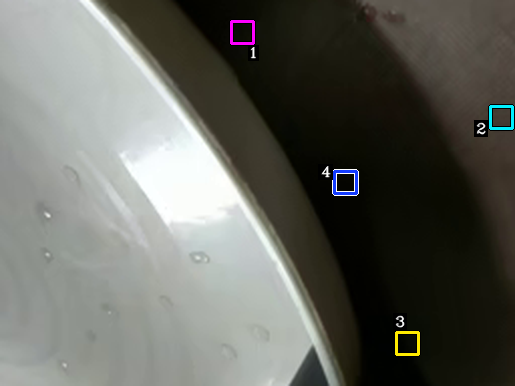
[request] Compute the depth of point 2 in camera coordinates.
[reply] Roughly 7.1 centimetres.
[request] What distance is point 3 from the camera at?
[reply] Approximately 9.6 centimetres.
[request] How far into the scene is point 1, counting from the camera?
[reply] Around 8.3 centimetres.
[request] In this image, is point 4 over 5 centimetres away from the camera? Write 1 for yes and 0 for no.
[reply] 1
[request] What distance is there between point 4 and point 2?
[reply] I get 2.3 centimetres.
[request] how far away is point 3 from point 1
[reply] 5.0 centimetres
